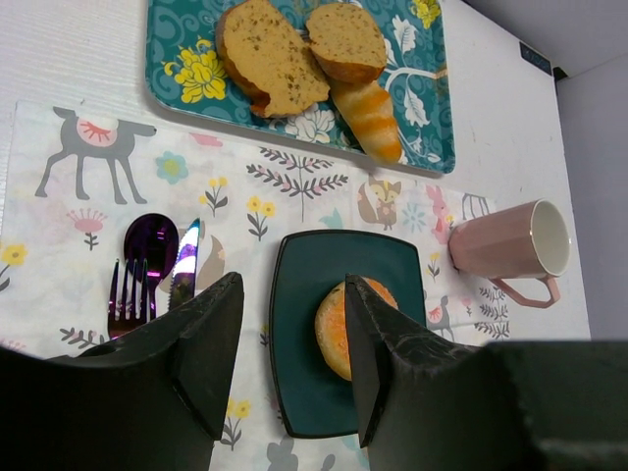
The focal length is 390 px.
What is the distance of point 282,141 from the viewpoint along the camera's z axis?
0.375 metres

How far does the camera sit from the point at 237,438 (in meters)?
0.309

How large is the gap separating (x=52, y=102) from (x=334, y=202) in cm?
25.2

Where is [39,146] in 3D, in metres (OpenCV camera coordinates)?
(-0.188, -0.065, 0.268)

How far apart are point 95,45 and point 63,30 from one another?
2.2cm

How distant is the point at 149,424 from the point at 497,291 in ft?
1.779

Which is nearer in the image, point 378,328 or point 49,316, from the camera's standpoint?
point 378,328

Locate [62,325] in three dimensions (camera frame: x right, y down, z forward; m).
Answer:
(-0.166, 0.059, 0.259)

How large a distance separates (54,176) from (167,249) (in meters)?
0.093

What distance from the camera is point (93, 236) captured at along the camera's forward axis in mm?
277

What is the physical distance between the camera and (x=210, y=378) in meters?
0.103

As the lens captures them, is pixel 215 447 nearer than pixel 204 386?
No

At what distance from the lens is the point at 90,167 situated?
0.928 feet

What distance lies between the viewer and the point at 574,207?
739 millimetres

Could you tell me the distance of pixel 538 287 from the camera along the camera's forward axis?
1.910 ft

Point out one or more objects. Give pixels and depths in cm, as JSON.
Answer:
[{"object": "pink mug", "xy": [500, 240], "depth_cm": 41.3}, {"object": "plate", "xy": [299, 294], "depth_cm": 34.2}]

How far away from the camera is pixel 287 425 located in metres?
0.310

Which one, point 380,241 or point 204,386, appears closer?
point 204,386
